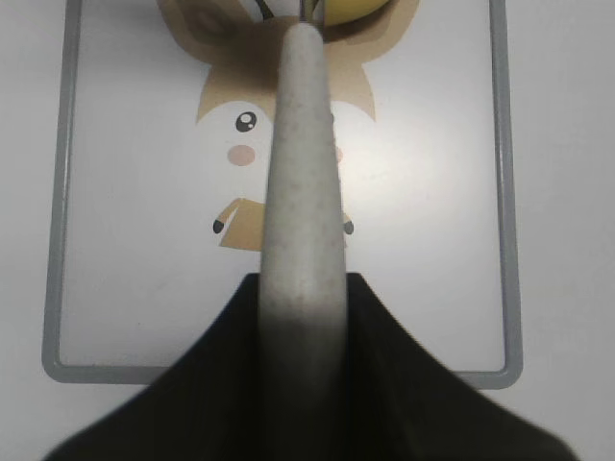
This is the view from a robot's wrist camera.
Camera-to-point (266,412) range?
Close to 0.085 m.
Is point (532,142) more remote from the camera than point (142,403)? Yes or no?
Yes
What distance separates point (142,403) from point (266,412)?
0.025 m
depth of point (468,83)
It's roughly 0.229 m from the lens.
